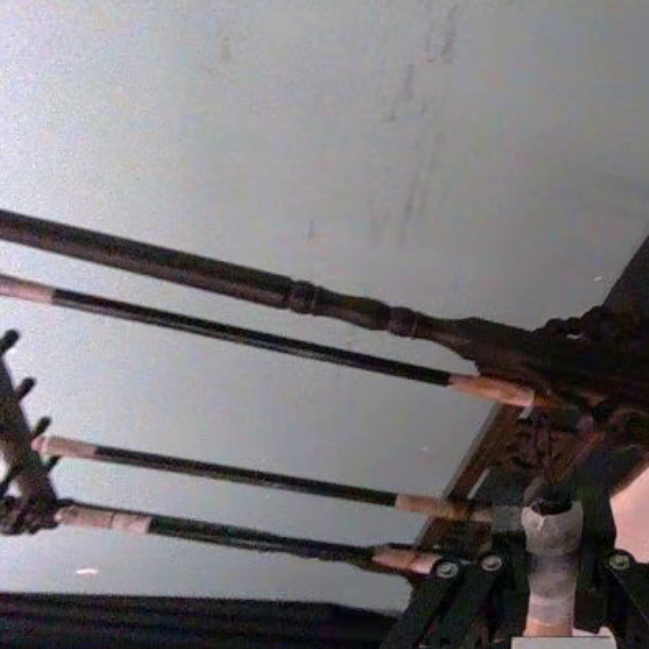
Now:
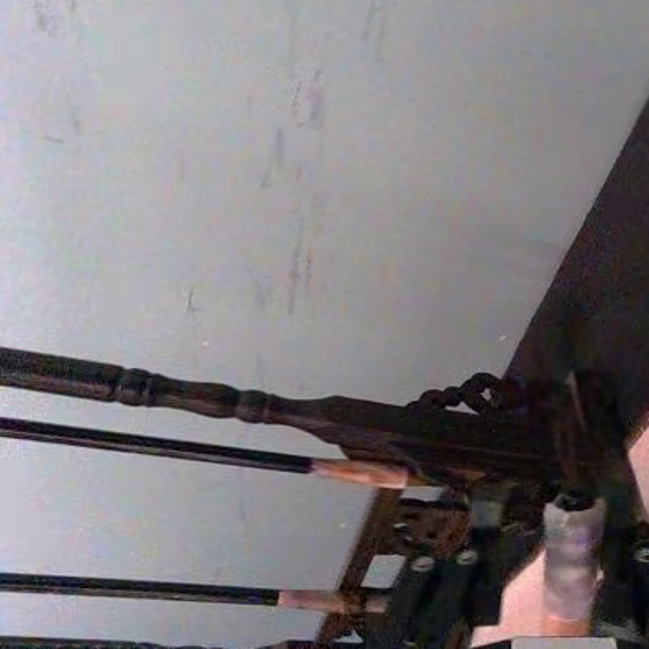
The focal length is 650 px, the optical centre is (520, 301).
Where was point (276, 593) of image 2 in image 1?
[394, 496]
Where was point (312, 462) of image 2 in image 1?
[450, 376]
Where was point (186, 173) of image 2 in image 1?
[320, 104]
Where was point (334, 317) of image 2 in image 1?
[441, 249]
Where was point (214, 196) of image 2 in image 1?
[344, 127]
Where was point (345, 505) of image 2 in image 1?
[431, 428]
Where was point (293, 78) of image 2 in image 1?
[429, 14]
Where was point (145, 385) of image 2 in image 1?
[312, 296]
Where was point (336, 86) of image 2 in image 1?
[468, 23]
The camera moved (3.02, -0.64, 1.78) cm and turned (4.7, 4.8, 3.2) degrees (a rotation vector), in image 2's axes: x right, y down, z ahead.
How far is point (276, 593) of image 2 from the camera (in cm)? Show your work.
In image 1: (394, 496)
Lens distortion: small
Without the rotation = (394, 496) rotated by (-4.7, -4.8, -3.2) degrees = (345, 569)
Parallax in x = 345 − 276 = 69 px
Pixels from centre = 345 − 520 = -175 px
Depth = (focal length × move right − pixels from centre × move ahead) ÷ parallax = (650 × 3.02 − (-175) × 1.78) ÷ 69 = (1963 − (-311.5)) ÷ 69 = 2274.5 ÷ 69 = 33.0 cm
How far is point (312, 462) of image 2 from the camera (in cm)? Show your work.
In image 1: (450, 376)
Lens distortion: small
Without the rotation = (450, 376) rotated by (-4.7, -4.8, -3.2) degrees = (399, 437)
Parallax in x = 399 − 312 = 87 px
Pixels from centre = 399 − 520 = -121 px
Depth = (focal length × move right − pixels from centre × move ahead) ÷ parallax = (650 × 3.02 − (-121) × 1.78) ÷ 87 = (1963 − (-215.38)) ÷ 87 = 2178.38 ÷ 87 = 25.0 cm
